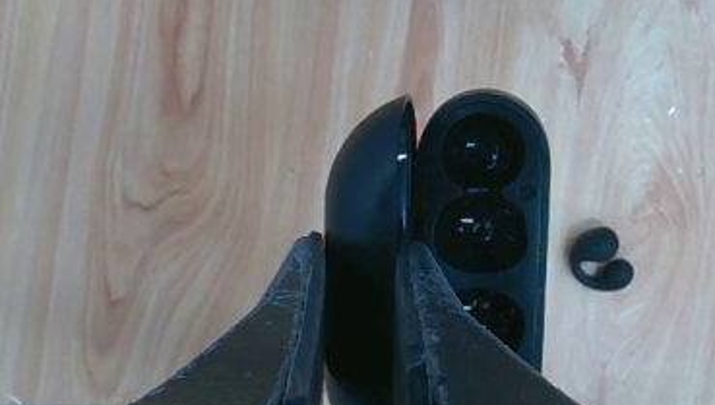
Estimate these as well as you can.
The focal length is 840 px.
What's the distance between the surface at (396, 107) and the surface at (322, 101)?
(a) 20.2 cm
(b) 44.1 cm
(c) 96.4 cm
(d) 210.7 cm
(a) 20.2 cm
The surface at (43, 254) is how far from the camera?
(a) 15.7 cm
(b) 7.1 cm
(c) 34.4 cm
(c) 34.4 cm
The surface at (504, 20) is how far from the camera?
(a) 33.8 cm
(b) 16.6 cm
(a) 33.8 cm
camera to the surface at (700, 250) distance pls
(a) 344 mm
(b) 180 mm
(a) 344 mm
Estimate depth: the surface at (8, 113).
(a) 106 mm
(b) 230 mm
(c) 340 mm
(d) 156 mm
(c) 340 mm
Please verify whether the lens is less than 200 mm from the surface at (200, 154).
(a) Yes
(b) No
(b) No
